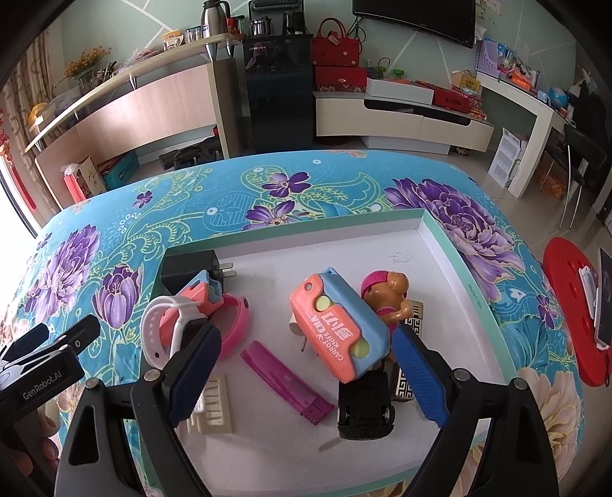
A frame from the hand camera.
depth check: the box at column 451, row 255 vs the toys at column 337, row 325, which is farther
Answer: The box.
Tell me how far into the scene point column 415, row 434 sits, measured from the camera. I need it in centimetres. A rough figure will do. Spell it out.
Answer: Thirteen centimetres.
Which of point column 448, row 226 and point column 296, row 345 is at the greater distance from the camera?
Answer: Point column 448, row 226.
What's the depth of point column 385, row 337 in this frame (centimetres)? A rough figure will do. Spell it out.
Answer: Twelve centimetres.
